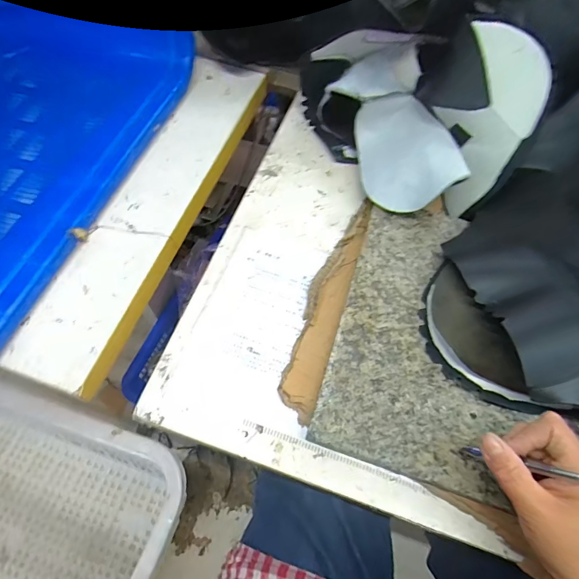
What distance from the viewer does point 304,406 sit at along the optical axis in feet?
1.260

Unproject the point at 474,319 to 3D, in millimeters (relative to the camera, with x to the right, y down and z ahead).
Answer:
(183, 29, 389)

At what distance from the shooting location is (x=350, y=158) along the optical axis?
537 millimetres

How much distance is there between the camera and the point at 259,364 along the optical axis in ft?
1.333

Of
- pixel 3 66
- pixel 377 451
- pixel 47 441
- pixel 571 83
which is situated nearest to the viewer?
pixel 377 451

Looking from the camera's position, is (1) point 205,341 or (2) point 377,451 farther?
(1) point 205,341

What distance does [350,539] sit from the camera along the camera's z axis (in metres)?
0.404

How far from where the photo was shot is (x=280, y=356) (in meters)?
0.410

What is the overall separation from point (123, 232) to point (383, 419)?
14.41 inches

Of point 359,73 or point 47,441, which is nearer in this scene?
point 359,73

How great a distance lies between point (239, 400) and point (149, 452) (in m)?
0.388

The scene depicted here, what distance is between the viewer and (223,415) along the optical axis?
0.385m

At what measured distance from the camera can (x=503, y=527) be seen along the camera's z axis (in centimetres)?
34.4

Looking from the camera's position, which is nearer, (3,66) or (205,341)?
(205,341)

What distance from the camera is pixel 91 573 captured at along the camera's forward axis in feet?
2.988

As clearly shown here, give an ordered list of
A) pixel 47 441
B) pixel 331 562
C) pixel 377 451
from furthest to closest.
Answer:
pixel 47 441, pixel 331 562, pixel 377 451

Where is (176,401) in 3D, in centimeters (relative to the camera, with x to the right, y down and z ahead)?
(-11.1, 11.0, 38.7)

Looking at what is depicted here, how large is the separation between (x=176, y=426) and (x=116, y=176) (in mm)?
320

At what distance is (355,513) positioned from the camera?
0.413m

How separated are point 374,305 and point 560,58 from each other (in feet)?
1.278

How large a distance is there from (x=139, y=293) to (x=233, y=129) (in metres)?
0.281

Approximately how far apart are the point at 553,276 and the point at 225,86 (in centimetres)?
52.1

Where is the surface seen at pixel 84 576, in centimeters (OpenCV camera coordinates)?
(-47.3, 66.3, 90.8)
